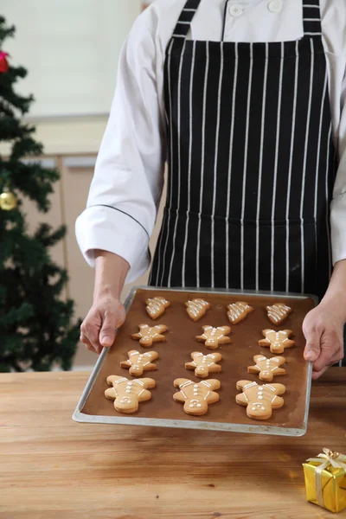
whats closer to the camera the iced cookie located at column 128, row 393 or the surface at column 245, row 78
The iced cookie located at column 128, row 393 is in front.
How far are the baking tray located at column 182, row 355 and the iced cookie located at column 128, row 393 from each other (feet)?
approx 0.6 ft
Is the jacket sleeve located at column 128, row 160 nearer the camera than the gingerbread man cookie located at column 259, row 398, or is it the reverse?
Closer: the gingerbread man cookie
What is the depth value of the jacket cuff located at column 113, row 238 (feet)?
6.0 ft from the camera.
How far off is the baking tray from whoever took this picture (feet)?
Roughly 5.4 ft.
